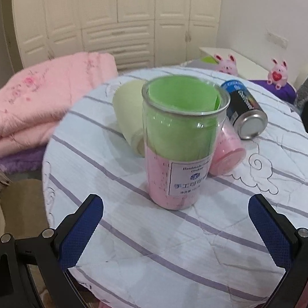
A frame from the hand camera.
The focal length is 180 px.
less depth (the pale yellow cup at (129,114) vs the round table at (178,257)) ... The round table
the point at (224,292) to the folded pink quilt at (35,99) straight line ... 95.1 cm
distance the round table at (178,257) to the pale yellow cup at (129,114) ... 18.3 cm
